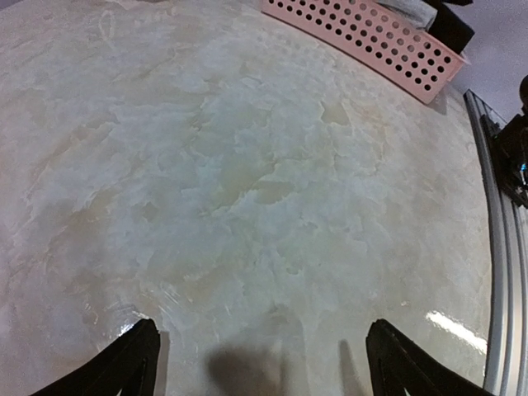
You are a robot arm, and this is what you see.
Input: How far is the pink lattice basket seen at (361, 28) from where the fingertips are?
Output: 13.5 inches
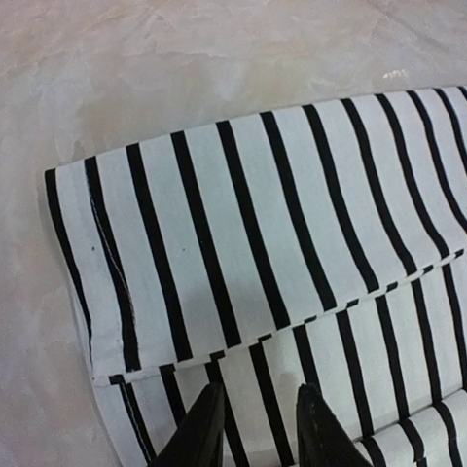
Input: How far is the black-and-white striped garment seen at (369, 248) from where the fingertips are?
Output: 3.0 inches
